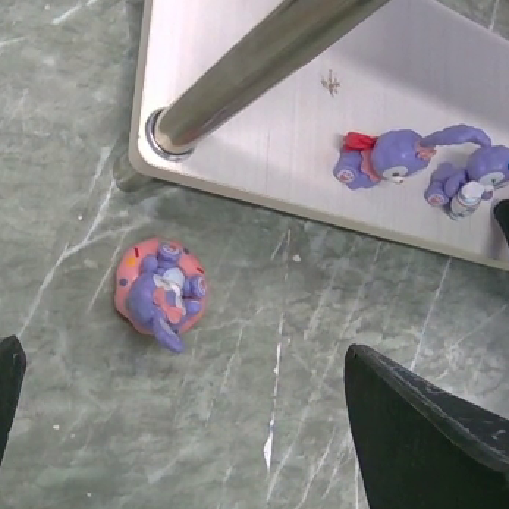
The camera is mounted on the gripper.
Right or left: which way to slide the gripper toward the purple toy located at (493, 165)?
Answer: Right.
